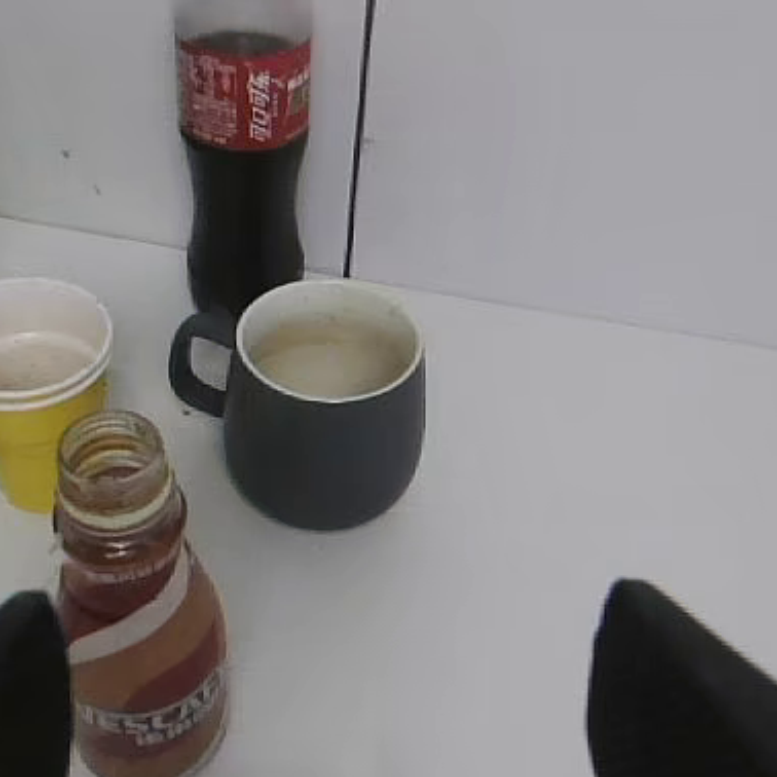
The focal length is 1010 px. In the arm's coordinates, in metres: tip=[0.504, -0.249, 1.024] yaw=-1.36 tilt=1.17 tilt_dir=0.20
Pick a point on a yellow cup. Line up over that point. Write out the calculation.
Yellow cup: at (17, 350)
Going straight down, the gripper lands: below the picture
Offset right in the picture ≈ -0.124 m
Offset up in the picture ≈ 0.264 m
Picture right, in the arm's axes = (cos(yaw), sin(yaw)) = (cos(-1.36), sin(-1.36)) = (0.209, -0.978)
Picture up, in the arm's axes = (-sin(yaw), cos(yaw)) = (0.978, 0.209)
Move = offset right × picture right + offset up × picture up = -0.124 × (0.209, -0.978) + 0.264 × (0.978, 0.209) = (0.232, 0.176) m
Goal = tip + move = (0.504, -0.249) + (0.232, 0.176) = (0.736, -0.073) m
Distance to move = √(0.232² + 0.176²) = 0.291 m
Lined up to begin with (within 0.02 m)? 0.291 ≥ 0.02, so no
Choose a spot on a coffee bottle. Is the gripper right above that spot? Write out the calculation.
Coffee bottle: at (140, 601)
Going straight down, the gripper lands: below the picture
Offset right in the picture ≈ -0.049 m
Offset up in the picture ≈ 0.102 m
Picture right, in the arm's axes = (cos(yaw), sin(yaw)) = (cos(-1.36), sin(-1.36)) = (0.209, -0.978)
Picture up, in the arm's axes = (-sin(yaw), cos(yaw)) = (0.978, 0.209)
Move = offset right × picture right + offset up × picture up = -0.049 × (0.209, -0.978) + 0.102 × (0.978, 0.209) = (0.090, 0.069) m
Goal = tip + move = (0.504, -0.249) + (0.090, 0.069) = (0.594, -0.180) m
Distance to move = √(0.090² + 0.069²) = 0.113 m
Lined up (within 0.02 m)? 0.113 ≥ 0.02, so no
